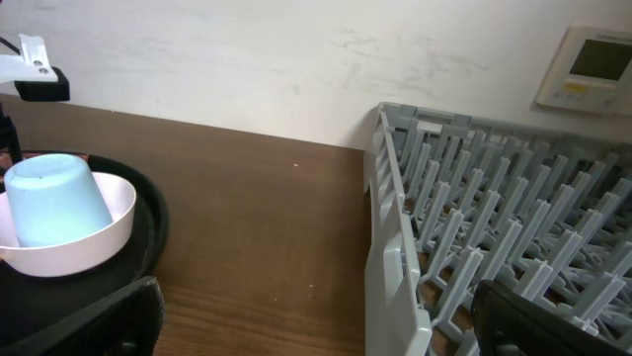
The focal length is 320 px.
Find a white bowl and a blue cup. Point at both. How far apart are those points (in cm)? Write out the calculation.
White bowl: pixel (64, 258), depth ≈ 26.2 cm
Blue cup: pixel (60, 213), depth ≈ 25.9 cm
Offset across the image ≈ 3.8 cm
Depth offset = 26.2 − 25.9 = 0.3 cm
Distance = √(offset across the image² + depth offset²) = √(3.8² + 0.3²) = 3.8 cm
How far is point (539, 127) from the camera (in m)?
0.562
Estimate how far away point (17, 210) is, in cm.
25.2
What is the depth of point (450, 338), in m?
0.278
